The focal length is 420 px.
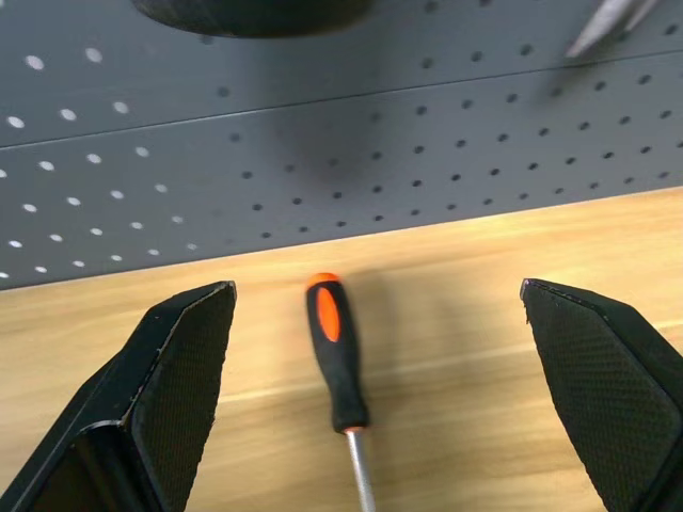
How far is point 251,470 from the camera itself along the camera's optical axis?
0.196m

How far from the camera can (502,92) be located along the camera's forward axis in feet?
0.728

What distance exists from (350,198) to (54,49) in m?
0.163

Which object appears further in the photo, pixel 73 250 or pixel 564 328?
pixel 73 250

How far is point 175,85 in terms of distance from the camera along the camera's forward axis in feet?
0.646

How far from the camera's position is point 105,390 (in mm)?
61

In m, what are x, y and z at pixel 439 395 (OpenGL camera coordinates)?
(0.051, -0.070, -0.212)

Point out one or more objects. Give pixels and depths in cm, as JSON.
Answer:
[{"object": "screwdriver", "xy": [337, 357], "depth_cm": 20.9}]

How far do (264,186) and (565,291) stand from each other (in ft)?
0.626

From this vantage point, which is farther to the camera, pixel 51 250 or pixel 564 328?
pixel 51 250

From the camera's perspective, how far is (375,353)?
230 millimetres

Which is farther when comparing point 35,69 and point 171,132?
point 171,132

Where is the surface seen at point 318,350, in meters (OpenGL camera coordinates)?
(-0.010, -0.048, -0.215)

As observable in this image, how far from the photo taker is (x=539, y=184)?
0.274m

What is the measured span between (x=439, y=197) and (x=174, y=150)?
16.1 centimetres

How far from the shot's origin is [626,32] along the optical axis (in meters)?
0.204

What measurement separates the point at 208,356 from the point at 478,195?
232 millimetres

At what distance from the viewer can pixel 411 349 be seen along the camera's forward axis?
0.754 feet
